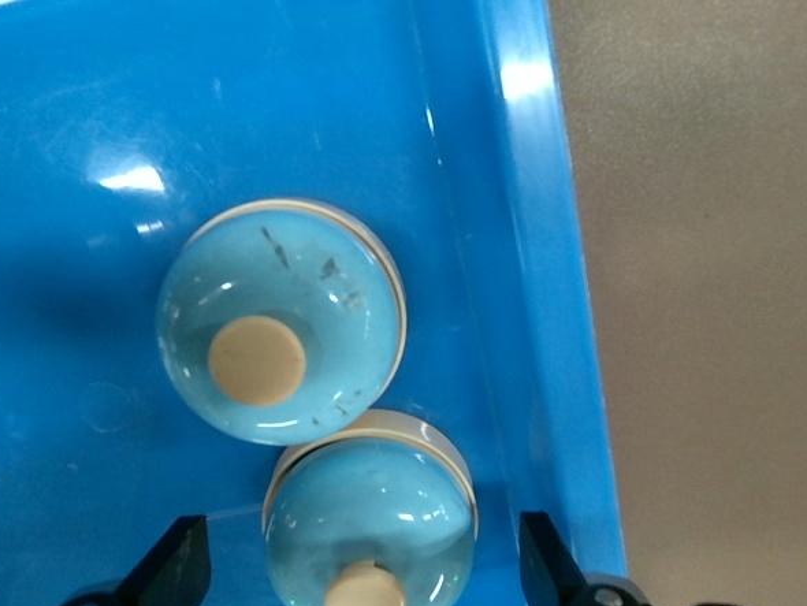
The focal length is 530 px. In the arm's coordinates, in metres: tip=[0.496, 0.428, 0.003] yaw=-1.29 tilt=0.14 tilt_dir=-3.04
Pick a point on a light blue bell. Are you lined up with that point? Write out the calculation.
Light blue bell: pixel (367, 520)
Where the gripper would land: (363, 523)
Offset right in the image ≈ 0.003 m
Offset up in the image ≈ 0.022 m
Image right, in the arm's axes = (cos(yaw), sin(yaw)) = (cos(-1.29), sin(-1.29)) = (0.277, -0.961)
Image up, in the arm's axes = (-sin(yaw), cos(yaw)) = (0.961, 0.277)
Move = offset right * image right + offset up * image up = 0.003 * (0.277, -0.961) + 0.022 * (0.961, 0.277) = (0.022, 0.003) m
New position = tip + move = (0.496, 0.428) + (0.022, 0.003) = (0.518, 0.431) m
Distance to move = sqrt(0.022^2 + 0.003^2) = 0.022 m
Lined up (within 0.02 m)? 0.022 >= 0.02, so no
